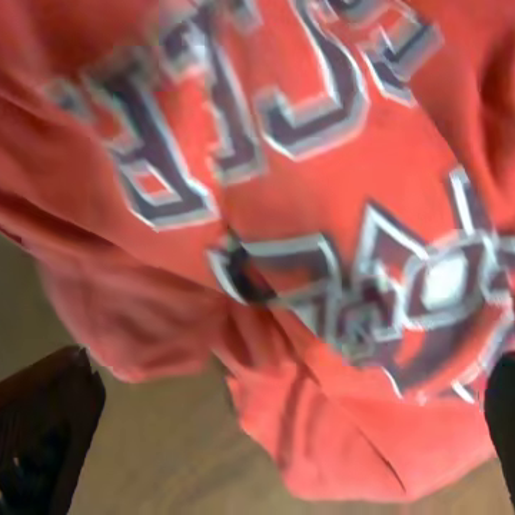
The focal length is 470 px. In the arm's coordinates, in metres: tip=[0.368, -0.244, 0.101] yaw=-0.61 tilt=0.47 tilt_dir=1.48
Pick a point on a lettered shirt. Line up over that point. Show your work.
Lettered shirt: at (338, 186)
Spot straight below the gripper: (335, 361)
Gap right in the picture ≈ 0.004 m
Gap up in the picture ≈ 0.053 m
Picture right, in the arm's axes = (cos(yaw), sin(yaw)) = (cos(-0.61), sin(-0.61)) = (0.820, -0.573)
Picture up, in the arm's axes = (-sin(yaw), cos(yaw)) = (0.573, 0.820)
Move = gap right · picture right + gap up · picture up = 0.004 · (0.820, -0.573) + 0.053 · (0.573, 0.820) = (0.034, 0.041) m
Goal = tip + move = (0.368, -0.244) + (0.034, 0.041) = (0.402, -0.203) m
Length of the move = √(0.034² + 0.041²) = 0.053 m
Already lined up (within 0.02 m)? 0.053 ≥ 0.02, so no
